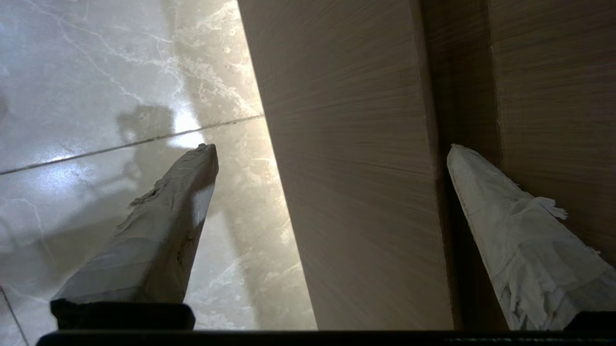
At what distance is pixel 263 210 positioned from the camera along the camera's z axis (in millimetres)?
465

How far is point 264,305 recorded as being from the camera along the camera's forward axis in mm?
475

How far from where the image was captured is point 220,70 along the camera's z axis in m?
0.439

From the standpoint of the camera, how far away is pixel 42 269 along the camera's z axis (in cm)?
37.5

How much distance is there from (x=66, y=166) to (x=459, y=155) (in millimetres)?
444

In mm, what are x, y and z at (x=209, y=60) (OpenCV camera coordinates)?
(-139, -157, 433)

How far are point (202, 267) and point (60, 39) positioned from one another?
1.108 feet

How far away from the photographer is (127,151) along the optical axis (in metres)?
0.402

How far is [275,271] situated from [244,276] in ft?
0.158

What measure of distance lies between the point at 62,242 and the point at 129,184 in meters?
0.102

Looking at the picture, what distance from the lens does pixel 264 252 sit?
1.541ft

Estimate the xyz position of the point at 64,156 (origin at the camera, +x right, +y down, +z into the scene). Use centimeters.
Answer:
(-30.0, -2.0, 38.0)

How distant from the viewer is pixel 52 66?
37.4cm

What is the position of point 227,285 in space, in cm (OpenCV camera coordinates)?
(-11.9, 16.4, 45.4)

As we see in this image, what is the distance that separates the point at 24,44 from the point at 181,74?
0.562ft

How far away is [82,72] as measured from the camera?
1.260 feet

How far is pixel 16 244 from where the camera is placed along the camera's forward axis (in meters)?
0.366

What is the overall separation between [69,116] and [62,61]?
2.61 inches
